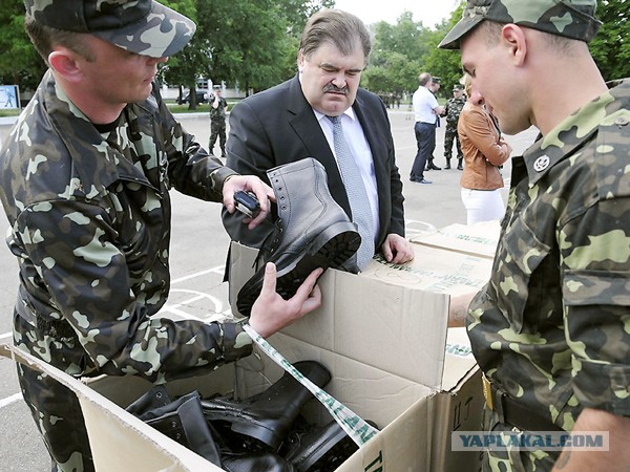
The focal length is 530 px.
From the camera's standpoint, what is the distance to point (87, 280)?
1.16 meters

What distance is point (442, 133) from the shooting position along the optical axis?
18953 millimetres

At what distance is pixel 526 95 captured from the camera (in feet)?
3.32

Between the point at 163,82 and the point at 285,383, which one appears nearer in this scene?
the point at 285,383

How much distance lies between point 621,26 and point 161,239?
1153 inches

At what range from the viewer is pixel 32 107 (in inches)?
51.9

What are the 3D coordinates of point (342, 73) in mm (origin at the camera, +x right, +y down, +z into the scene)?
(107, -625, 2035)

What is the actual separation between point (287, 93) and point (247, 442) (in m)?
1.41

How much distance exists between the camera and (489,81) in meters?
1.05

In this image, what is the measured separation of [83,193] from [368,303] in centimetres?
71

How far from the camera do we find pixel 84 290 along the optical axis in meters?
1.15

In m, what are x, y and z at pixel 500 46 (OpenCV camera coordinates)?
(0.35, -0.36, 1.01)

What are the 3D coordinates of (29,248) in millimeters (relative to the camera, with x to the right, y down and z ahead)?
(-617, 26, 1145)

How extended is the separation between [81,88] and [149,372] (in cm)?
68

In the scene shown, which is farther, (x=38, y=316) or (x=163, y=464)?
(x=38, y=316)

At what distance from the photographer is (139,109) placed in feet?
5.02

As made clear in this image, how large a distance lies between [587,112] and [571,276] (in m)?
0.30

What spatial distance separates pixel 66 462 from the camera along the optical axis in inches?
58.9

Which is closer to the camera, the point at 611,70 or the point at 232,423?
the point at 232,423

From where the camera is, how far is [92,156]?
48.6 inches

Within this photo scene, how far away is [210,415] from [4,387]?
7.23ft

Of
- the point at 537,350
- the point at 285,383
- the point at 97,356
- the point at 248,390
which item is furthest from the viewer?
the point at 248,390

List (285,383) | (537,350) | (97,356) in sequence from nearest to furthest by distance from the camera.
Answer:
(537,350) → (97,356) → (285,383)
